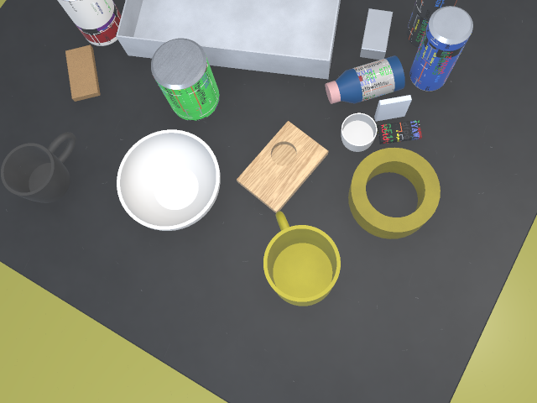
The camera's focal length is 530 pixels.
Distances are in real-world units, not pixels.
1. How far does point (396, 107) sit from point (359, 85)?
59 mm
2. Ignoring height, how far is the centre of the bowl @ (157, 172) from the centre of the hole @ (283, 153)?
161 mm
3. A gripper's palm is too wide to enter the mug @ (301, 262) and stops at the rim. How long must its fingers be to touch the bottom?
94 mm
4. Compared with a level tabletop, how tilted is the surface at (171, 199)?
0 deg
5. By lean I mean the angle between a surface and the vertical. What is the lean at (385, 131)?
90 deg
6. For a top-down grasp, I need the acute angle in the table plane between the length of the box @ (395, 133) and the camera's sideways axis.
6 deg
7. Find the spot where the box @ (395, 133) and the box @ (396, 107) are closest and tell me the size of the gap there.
9 mm
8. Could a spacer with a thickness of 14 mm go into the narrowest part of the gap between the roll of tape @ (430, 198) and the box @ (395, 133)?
yep
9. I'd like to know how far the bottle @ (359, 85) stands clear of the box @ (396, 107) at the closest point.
21 mm
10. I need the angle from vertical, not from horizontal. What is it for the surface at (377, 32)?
90 deg
